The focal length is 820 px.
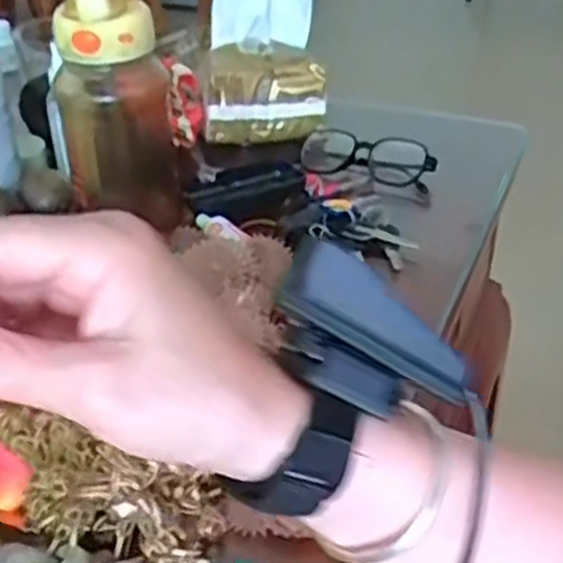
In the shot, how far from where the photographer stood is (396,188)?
2.548 ft

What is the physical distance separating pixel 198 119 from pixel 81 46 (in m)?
0.23

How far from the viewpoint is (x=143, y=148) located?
67.2 centimetres

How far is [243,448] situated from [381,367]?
0.169ft

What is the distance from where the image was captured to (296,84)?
2.674ft

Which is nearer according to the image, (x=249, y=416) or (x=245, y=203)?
(x=249, y=416)

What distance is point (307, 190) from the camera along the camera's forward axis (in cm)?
75.0

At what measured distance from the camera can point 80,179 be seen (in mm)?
658

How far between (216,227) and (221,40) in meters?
0.25

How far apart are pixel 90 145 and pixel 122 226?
41.6cm

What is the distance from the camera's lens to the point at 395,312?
27.1cm

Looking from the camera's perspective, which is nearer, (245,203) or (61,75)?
(61,75)

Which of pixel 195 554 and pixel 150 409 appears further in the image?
pixel 195 554

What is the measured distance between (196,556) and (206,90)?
519 millimetres

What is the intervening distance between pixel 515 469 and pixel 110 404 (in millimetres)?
154

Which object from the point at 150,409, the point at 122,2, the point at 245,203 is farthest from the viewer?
the point at 245,203

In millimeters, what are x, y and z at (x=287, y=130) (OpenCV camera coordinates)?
(6, -151, 825)

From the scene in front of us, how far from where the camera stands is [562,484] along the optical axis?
0.997 feet

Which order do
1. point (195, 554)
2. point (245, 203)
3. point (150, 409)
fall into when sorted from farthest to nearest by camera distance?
point (245, 203)
point (195, 554)
point (150, 409)

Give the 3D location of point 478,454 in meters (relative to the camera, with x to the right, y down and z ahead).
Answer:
(0.072, 0.064, 0.299)

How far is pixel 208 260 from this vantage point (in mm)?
569

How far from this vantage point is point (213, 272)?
569 millimetres

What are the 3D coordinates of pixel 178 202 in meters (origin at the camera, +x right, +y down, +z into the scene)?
(-0.087, -0.067, 0.696)
